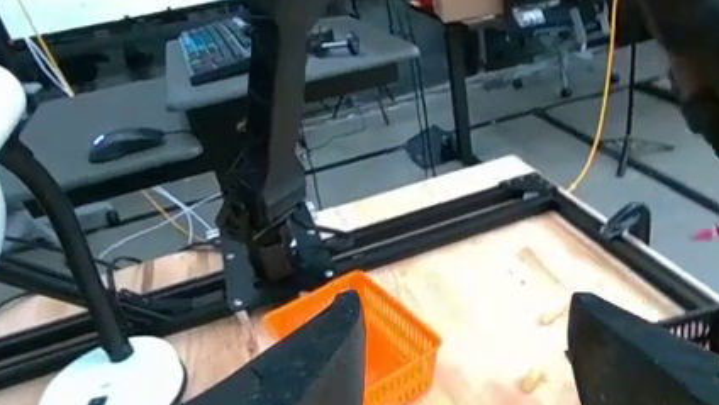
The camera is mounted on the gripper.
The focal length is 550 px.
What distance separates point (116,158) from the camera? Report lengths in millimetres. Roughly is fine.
1005mm
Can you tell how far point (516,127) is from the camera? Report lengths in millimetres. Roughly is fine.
3148mm
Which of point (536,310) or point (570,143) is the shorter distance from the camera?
point (536,310)
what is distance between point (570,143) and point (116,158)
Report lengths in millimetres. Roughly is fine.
2410mm
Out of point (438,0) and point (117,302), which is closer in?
point (117,302)
